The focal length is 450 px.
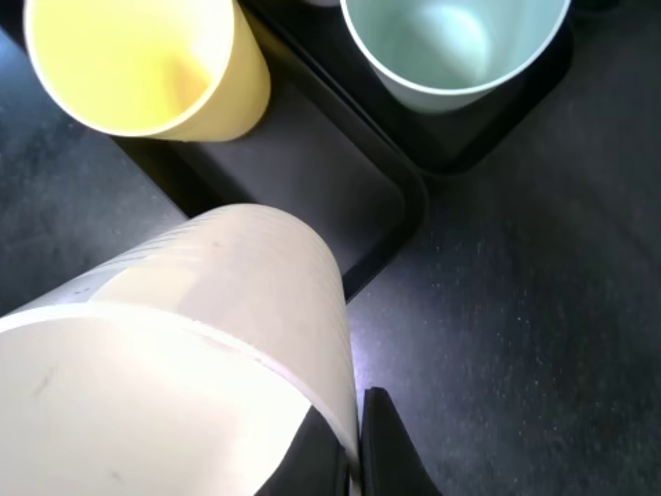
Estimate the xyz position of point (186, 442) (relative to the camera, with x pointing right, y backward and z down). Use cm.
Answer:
(-3.4, -10.9, 4.7)

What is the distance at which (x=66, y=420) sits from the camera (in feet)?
0.314

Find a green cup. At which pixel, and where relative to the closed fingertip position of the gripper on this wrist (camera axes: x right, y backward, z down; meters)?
(456, 40), offset (0.057, -0.123, -0.138)

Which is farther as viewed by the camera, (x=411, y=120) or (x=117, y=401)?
(x=411, y=120)

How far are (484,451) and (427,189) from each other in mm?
143

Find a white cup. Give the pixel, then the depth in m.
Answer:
(161, 372), 0.112 m

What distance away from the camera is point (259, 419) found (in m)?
0.117

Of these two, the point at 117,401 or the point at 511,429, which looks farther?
the point at 511,429

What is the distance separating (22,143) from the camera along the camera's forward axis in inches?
10.25

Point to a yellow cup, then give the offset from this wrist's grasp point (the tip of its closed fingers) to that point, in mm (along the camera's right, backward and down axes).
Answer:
(134,62), offset (-91, -106, -117)

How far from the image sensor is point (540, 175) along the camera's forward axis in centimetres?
22.0

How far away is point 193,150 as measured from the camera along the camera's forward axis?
9.56 inches

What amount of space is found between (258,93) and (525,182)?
0.136 meters

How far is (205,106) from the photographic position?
157 millimetres

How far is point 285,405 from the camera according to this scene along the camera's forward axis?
0.120m

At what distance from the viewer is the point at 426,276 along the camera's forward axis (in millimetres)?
233

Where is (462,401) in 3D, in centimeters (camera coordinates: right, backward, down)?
(7.0, -23.6, 8.2)

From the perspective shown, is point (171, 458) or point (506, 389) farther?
point (506, 389)

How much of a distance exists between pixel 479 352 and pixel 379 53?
0.526 ft
